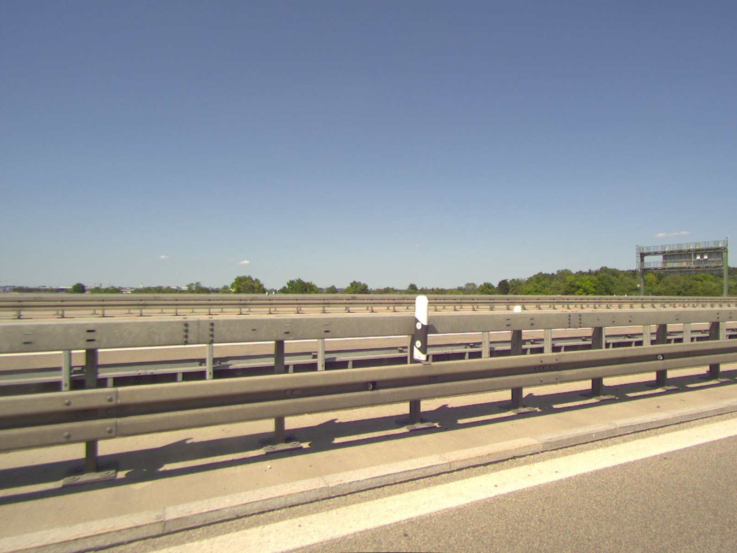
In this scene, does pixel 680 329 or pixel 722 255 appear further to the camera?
pixel 722 255

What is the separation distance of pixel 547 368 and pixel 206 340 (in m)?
3.38

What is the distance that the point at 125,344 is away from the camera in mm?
3234

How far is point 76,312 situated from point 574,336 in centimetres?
1952

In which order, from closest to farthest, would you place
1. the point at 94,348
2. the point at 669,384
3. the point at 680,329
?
the point at 94,348 < the point at 669,384 < the point at 680,329

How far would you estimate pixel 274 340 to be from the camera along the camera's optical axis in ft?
12.1

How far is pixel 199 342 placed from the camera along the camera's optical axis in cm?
345

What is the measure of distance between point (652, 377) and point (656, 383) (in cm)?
60

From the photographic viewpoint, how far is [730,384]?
20.1 feet

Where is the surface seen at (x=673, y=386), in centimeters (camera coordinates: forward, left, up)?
(591, -415, -144)

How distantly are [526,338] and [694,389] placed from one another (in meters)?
2.62

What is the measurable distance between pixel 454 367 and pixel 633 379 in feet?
11.5

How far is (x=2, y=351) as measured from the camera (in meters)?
2.96

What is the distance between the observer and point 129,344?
3.24 m

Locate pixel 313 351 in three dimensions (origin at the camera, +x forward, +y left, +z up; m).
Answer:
(5.70, 0.68, -0.90)

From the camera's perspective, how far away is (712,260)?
72.9 meters

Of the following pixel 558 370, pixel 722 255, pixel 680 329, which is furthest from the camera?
pixel 722 255

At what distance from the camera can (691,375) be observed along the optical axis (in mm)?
6600

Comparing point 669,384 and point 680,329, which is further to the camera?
point 680,329

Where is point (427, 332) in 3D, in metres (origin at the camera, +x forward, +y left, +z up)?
(4.23, -0.56, -0.50)

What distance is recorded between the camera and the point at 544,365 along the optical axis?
4.72 m

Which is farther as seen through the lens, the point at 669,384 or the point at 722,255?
the point at 722,255

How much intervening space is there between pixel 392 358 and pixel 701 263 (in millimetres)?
89337
